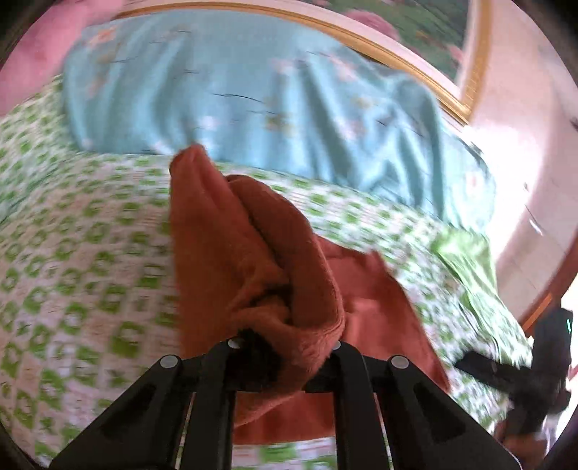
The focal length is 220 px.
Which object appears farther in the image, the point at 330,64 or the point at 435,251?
the point at 435,251

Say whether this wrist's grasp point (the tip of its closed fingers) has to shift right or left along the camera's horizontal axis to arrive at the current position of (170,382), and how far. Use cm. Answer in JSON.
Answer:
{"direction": "left", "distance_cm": 3.6}

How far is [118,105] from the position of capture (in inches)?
11.15

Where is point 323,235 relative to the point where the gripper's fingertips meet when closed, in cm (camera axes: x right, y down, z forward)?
(6.8, -4.8, 26.0)

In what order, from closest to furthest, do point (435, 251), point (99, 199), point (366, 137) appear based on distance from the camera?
point (99, 199)
point (366, 137)
point (435, 251)

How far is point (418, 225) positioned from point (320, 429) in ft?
1.634

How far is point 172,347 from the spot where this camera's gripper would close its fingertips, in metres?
0.141

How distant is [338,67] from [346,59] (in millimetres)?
44

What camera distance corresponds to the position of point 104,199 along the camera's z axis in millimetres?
298

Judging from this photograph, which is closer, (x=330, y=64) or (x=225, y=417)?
(x=225, y=417)

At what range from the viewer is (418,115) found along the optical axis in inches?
16.26

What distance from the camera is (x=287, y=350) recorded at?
7.3 cm

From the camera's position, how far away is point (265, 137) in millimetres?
382

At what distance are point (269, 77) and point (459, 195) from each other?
598 millimetres

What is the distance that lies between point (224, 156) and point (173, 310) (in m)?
0.305

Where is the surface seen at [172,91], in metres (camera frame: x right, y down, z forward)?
(-0.210, -0.281, 0.306)

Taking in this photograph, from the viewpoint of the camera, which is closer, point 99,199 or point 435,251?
point 99,199

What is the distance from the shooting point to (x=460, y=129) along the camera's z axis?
0.533 meters

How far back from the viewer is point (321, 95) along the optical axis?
0.334 m

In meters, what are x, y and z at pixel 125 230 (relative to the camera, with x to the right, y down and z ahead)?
(-0.245, -0.018, 0.278)

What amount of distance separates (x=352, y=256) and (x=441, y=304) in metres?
0.230

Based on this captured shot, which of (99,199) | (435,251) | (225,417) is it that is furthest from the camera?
(435,251)

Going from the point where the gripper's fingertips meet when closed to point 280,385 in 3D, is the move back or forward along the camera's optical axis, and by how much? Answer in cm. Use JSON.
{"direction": "back", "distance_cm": 5.8}

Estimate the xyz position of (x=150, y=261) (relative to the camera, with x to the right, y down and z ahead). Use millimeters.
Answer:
(-179, 25, 257)

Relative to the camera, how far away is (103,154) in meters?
0.329

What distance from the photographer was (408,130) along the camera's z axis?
412 millimetres

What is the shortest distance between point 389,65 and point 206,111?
474mm
